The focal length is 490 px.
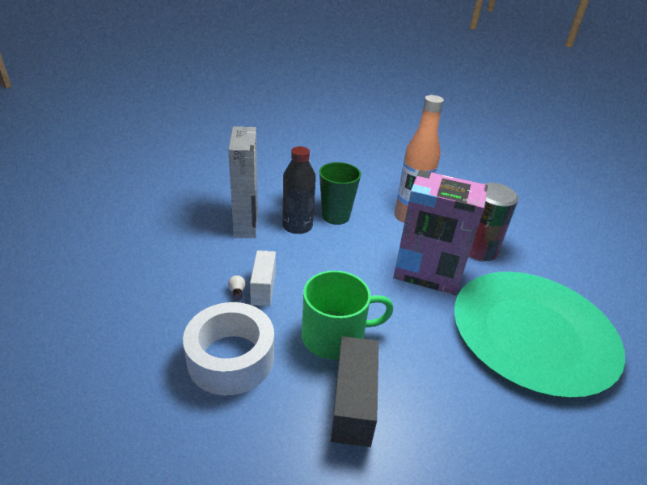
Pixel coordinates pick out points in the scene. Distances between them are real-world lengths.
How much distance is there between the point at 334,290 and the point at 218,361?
0.634ft

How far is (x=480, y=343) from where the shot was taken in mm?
680

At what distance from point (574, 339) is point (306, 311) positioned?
39.4 cm

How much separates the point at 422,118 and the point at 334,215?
224 mm

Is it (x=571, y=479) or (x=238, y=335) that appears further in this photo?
(x=238, y=335)

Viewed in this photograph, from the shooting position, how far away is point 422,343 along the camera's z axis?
2.256 ft

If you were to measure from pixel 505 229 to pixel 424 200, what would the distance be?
194 mm

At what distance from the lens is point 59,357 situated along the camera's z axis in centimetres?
63.1

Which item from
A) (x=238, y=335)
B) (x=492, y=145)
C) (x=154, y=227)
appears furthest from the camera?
(x=492, y=145)

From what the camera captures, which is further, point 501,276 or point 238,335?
point 501,276

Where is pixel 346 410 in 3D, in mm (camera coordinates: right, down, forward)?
(25, 184, 536)

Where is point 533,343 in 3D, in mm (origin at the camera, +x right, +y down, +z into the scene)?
(298, 143, 697)

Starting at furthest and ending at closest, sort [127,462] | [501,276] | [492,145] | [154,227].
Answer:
1. [492,145]
2. [154,227]
3. [501,276]
4. [127,462]

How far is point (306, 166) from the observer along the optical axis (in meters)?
0.802

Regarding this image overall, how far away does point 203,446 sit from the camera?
21.66 inches

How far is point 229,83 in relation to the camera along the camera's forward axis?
1.398 metres

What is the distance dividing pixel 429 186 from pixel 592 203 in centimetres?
51.2

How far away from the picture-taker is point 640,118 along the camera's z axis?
1389 mm

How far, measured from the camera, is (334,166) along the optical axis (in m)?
0.886

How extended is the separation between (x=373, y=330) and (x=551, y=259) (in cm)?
37.5

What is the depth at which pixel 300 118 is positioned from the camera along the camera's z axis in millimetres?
1246

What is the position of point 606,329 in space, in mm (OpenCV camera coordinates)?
(411, 126, 712)

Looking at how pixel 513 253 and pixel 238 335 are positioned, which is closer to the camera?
pixel 238 335
